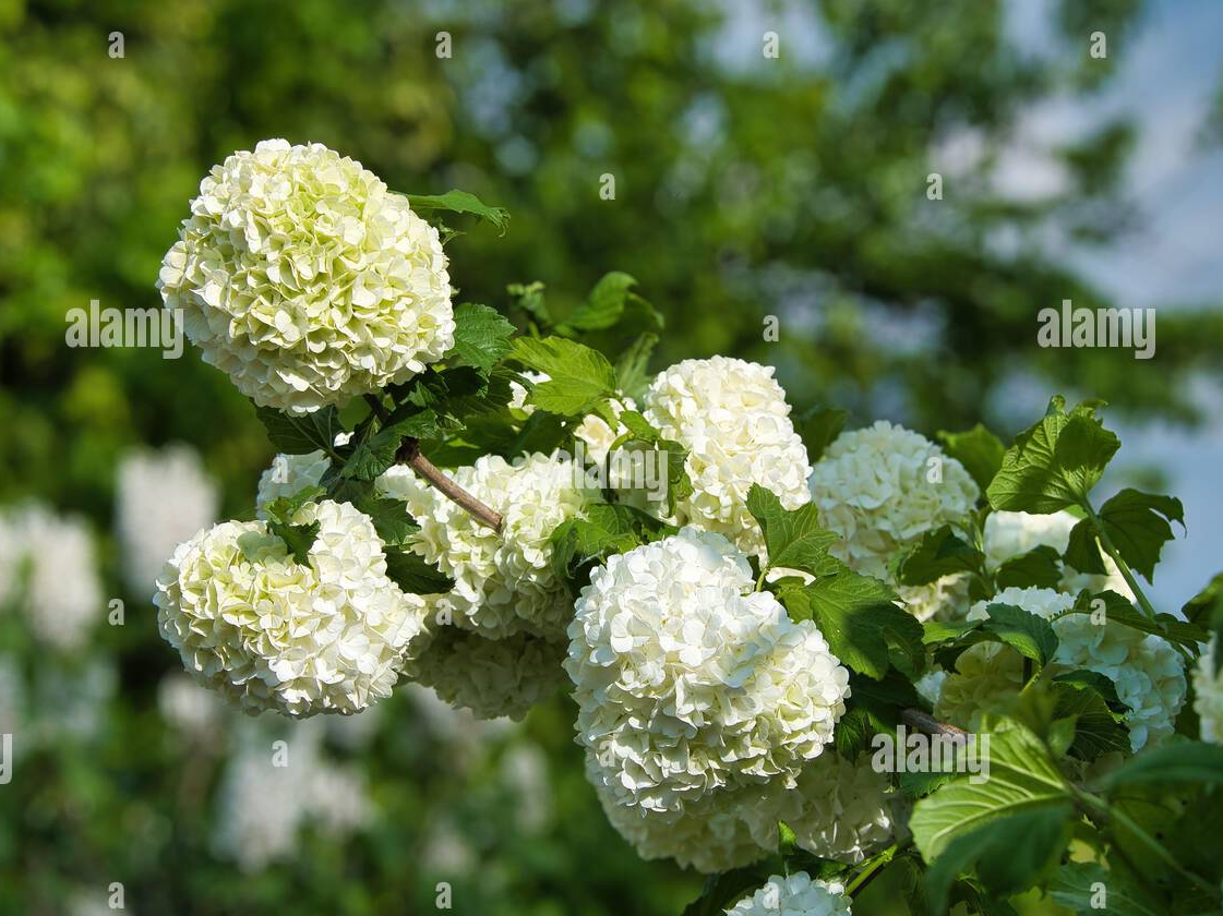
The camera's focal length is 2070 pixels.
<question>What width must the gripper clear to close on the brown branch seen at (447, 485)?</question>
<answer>The real-world width of the brown branch seen at (447, 485) is close to 0.5 centimetres.</answer>
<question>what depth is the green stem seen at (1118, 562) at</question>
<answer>The depth at the green stem seen at (1118, 562) is 59.3 centimetres.</answer>
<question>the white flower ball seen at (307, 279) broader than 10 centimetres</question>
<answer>no</answer>
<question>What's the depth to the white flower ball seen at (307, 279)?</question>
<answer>Looking through the camera, the white flower ball seen at (307, 279) is about 54.6 centimetres away.</answer>
